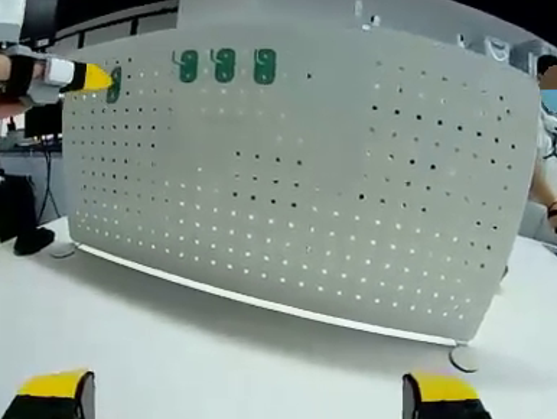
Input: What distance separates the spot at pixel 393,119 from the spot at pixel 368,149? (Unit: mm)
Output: Looks like 46 mm.
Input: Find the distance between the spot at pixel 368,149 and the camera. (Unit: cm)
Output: Close to 33.1 cm.
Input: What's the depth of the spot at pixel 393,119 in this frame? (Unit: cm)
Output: Somewhere near 31.5 cm.
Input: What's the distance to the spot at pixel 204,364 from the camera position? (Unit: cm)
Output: The spot at pixel 204,364 sits about 29.2 cm away.
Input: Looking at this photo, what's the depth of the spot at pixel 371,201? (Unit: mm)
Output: 344 mm from the camera.
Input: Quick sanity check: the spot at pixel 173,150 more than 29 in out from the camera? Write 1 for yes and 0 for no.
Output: 0
